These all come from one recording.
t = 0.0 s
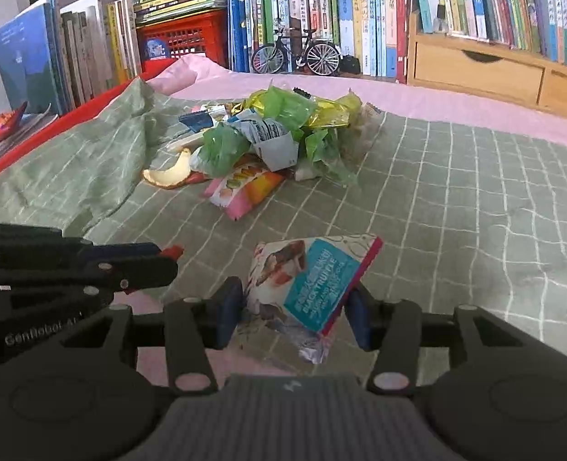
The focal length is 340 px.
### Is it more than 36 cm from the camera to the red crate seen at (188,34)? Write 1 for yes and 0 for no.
1

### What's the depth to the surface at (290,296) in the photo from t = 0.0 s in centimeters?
12.0 cm.

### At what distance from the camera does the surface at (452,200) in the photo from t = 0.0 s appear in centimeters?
27.7 cm.

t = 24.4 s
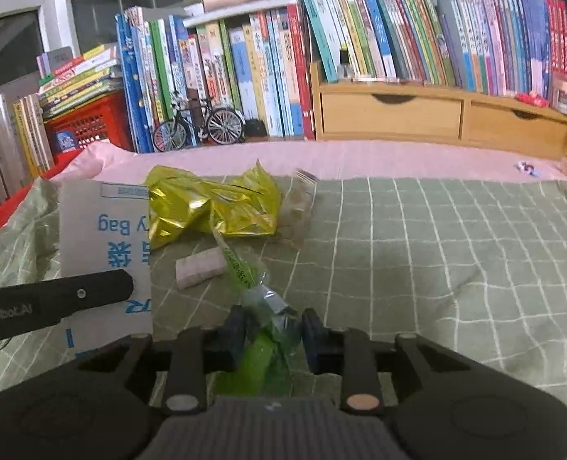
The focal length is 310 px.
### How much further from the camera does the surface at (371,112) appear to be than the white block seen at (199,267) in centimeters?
22.5 cm.

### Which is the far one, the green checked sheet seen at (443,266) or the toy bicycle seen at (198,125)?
The toy bicycle.

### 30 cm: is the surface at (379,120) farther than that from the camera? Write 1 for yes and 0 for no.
1

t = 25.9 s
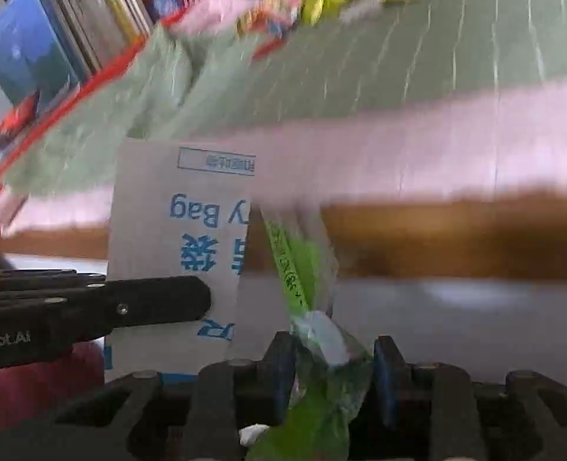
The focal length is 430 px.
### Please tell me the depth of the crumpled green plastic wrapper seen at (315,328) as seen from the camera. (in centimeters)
13.4 cm.

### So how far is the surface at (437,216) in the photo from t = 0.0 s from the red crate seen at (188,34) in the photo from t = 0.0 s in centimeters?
62.0 cm.

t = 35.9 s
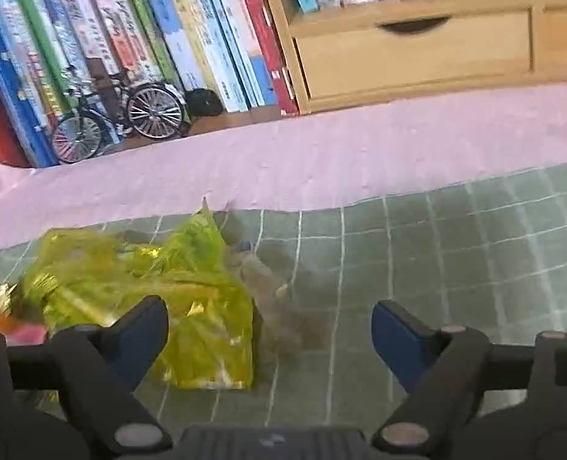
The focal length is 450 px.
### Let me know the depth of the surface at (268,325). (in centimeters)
25.8 cm.

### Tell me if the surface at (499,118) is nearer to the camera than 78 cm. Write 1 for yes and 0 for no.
1

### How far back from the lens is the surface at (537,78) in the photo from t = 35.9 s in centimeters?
38.1 cm.

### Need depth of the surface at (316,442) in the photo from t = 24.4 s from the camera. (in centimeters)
4.4 cm.

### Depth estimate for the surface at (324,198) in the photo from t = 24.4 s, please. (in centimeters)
32.2 cm.

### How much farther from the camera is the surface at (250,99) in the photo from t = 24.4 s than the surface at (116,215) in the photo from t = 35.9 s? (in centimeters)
13.5 cm.

